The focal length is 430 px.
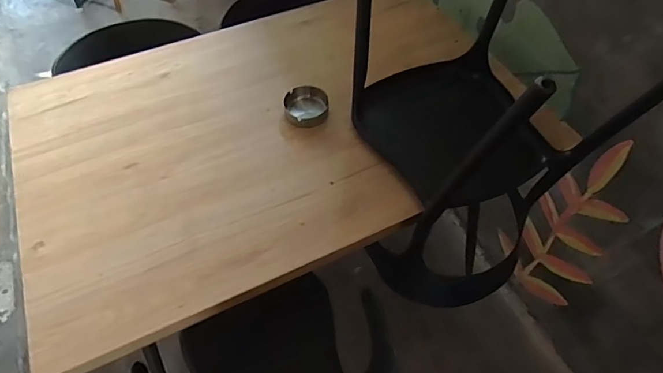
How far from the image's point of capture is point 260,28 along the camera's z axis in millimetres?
1121

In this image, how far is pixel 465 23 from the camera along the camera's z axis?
1.283 metres

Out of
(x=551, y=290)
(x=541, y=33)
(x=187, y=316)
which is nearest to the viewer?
(x=187, y=316)

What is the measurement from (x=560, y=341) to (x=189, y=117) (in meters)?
1.283

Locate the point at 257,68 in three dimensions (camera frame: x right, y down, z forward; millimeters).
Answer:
(-178, -283, 1018)

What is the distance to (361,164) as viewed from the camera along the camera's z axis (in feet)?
2.827

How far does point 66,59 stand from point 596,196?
1.420 meters

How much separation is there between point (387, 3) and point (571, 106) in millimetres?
549

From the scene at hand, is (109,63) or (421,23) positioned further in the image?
(421,23)

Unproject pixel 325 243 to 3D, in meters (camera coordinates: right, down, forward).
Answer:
(-0.012, 0.104, 0.784)

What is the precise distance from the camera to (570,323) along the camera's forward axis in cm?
131.6

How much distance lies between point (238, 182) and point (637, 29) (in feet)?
2.839

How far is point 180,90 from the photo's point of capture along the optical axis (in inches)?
38.40

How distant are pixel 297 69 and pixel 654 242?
907 millimetres

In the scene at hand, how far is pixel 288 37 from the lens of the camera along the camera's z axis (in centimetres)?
108.9

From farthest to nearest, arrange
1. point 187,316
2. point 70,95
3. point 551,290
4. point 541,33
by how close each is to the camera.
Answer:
point 551,290
point 541,33
point 70,95
point 187,316

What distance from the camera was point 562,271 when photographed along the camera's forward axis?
1.283m

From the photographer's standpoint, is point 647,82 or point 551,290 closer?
point 647,82

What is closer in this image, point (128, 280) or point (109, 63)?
point (128, 280)

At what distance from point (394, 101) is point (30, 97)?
0.893 meters

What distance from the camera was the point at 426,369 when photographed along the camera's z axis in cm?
134.7

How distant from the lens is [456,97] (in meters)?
1.059

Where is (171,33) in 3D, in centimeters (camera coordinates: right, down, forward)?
(-47.0, -44.7, 123.3)
